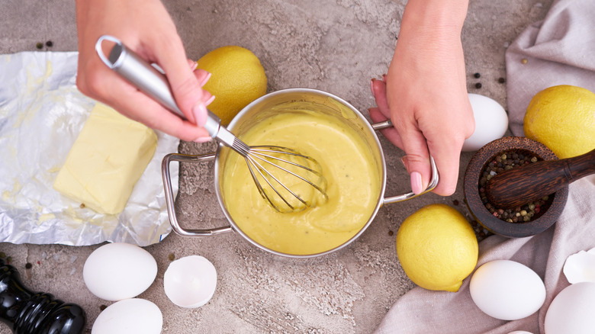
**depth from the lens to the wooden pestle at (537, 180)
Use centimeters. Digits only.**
36.2

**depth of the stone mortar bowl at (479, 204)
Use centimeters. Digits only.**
38.6

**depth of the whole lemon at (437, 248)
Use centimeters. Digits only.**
37.5

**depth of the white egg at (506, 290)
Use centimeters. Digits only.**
37.2

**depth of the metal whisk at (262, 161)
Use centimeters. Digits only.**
37.6

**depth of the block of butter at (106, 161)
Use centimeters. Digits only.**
41.8

